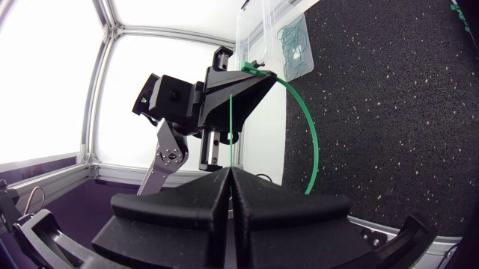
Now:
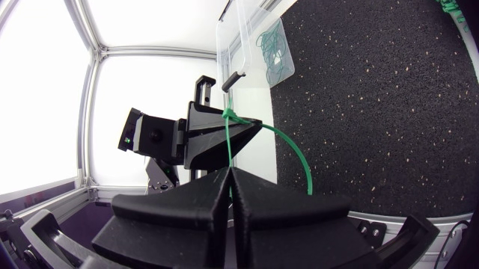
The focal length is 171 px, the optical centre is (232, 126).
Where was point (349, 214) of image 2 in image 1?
[352, 220]
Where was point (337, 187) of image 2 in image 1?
[343, 190]
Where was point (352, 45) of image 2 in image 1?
[375, 49]
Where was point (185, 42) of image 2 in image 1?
[203, 28]
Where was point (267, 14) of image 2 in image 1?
[291, 8]
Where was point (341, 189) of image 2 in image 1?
[347, 193]
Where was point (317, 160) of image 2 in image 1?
[327, 161]
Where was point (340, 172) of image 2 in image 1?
[348, 176]
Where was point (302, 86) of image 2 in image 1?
[320, 84]
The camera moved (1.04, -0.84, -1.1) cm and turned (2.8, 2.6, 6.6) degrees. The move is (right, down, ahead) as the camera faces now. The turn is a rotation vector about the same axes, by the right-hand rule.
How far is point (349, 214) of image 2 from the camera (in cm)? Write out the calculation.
In image 1: (352, 220)
Lens distortion: too large to triangulate
Estimated depth: about 26.7 cm
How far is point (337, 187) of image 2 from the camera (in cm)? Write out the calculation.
In image 1: (343, 190)
Lens distortion: too large to triangulate
Estimated depth: about 31.5 cm
